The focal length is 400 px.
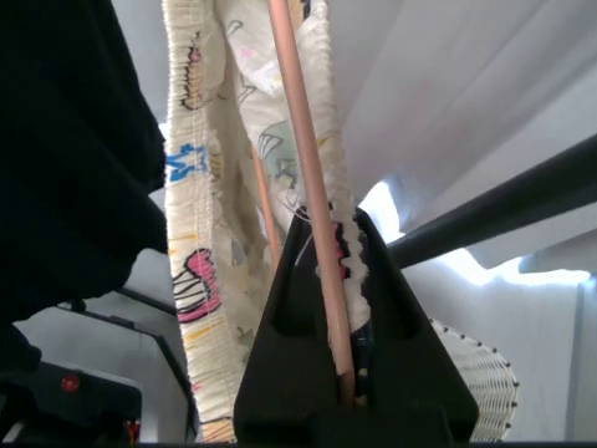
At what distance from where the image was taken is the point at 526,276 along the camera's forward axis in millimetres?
1221

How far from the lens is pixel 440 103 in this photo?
0.700 metres

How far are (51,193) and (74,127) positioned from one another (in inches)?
2.70

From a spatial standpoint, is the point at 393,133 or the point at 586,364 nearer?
the point at 393,133

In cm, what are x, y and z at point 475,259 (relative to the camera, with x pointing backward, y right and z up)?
(-117.5, 51.9, -10.3)

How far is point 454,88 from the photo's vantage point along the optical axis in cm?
65.9

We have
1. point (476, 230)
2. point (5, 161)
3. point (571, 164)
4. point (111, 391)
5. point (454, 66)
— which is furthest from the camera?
point (111, 391)

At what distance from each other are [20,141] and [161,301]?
0.788 m

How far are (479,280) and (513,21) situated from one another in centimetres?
84.5

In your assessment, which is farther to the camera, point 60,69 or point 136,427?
point 136,427

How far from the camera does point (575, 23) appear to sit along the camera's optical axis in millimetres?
488

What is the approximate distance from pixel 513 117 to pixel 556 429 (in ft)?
3.265

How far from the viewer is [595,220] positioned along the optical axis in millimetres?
803

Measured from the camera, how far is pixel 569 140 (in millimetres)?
640

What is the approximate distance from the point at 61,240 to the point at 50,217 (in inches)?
1.36

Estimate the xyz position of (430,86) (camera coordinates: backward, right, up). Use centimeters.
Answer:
(-67.5, 22.3, 23.1)

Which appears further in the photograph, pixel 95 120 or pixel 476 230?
pixel 95 120

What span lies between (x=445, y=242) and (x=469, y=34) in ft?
1.510

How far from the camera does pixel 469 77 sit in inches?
24.64

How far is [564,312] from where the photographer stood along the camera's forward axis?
1.222 meters

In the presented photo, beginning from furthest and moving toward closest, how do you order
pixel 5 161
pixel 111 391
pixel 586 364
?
pixel 586 364, pixel 111 391, pixel 5 161

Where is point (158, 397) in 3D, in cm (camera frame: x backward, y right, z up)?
(-80.0, -27.9, -34.8)

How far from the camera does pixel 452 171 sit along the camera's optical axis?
0.851 metres
